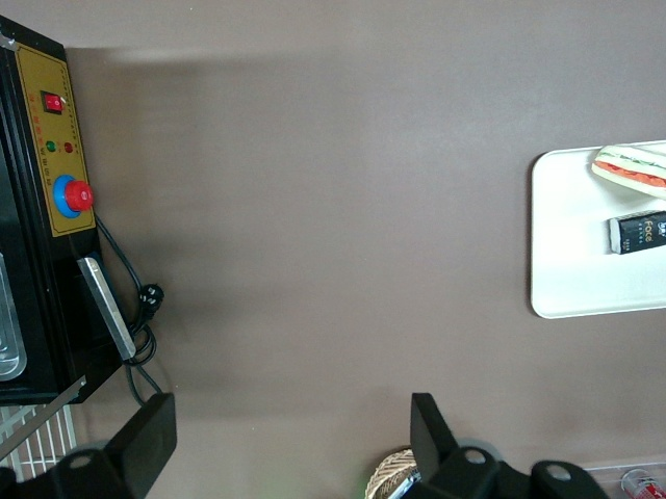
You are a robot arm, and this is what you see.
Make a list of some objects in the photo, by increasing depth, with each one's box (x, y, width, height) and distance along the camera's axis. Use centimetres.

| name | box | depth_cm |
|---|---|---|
| black toaster oven | [0, 17, 122, 387] | 46.3 |
| sandwich | [592, 146, 74, 54] | 52.6 |
| white tray | [532, 148, 134, 170] | 60.4 |
| wicker basket | [365, 449, 51, 50] | 63.1 |

